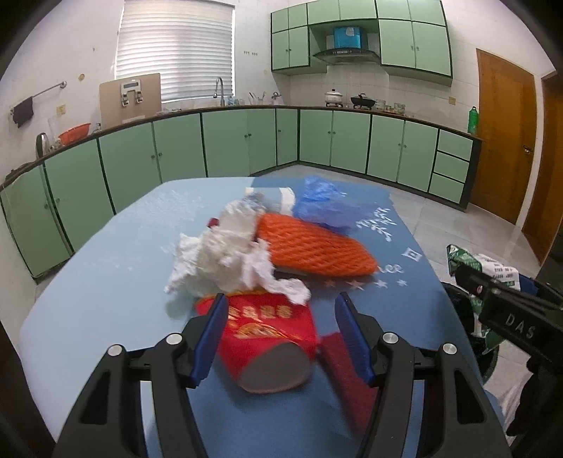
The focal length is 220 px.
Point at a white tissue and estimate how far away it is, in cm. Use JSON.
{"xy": [223, 260], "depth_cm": 15.6}
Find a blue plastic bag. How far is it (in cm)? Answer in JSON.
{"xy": [327, 207], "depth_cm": 19.8}
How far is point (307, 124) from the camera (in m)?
2.36
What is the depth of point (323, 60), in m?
2.03
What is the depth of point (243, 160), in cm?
200.7
